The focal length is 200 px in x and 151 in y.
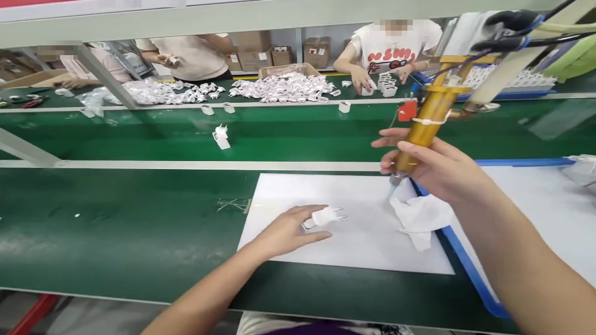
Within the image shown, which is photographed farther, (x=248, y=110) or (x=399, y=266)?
(x=248, y=110)

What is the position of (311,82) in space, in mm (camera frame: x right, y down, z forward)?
(63, -527, 879)

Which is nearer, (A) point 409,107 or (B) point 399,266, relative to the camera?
(A) point 409,107

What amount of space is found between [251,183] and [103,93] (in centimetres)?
96.6

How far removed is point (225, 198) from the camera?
48.8 cm

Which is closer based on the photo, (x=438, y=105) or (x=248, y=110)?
(x=438, y=105)

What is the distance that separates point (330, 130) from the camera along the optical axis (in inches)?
29.35

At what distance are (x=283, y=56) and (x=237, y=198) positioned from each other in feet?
9.605

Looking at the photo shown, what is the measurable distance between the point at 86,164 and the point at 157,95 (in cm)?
52.3

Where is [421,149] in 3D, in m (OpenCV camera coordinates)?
(0.131, -0.026, 0.217)

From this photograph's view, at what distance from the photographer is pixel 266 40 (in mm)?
2445

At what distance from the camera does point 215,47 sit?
86.7cm

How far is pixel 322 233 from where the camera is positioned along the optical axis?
0.342 m

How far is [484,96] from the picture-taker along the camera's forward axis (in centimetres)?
18.1

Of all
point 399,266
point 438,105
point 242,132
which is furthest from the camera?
point 242,132

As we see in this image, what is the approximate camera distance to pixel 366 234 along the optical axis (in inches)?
15.47

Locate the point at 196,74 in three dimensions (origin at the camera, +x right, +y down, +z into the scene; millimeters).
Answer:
(-547, -667, 984)

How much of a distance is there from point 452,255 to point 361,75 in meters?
0.823

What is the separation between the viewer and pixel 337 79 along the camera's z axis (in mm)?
934

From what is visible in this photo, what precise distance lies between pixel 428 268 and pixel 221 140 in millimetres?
604

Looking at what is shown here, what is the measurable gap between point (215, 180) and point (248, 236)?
0.215 m

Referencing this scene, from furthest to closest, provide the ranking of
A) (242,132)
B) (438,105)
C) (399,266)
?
1. (242,132)
2. (399,266)
3. (438,105)

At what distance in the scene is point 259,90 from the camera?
0.863 meters
